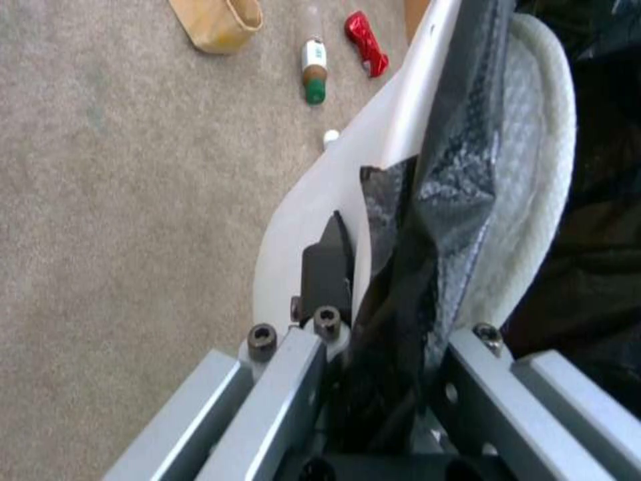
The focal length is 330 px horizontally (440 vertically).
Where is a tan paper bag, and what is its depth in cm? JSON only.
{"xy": [218, 23], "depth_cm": 50.6}
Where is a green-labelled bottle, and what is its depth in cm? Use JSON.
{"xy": [314, 69], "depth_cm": 63.4}
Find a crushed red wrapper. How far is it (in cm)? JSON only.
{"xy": [366, 43], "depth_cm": 78.8}
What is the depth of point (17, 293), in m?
0.318
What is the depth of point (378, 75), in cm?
82.2
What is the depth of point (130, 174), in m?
0.413
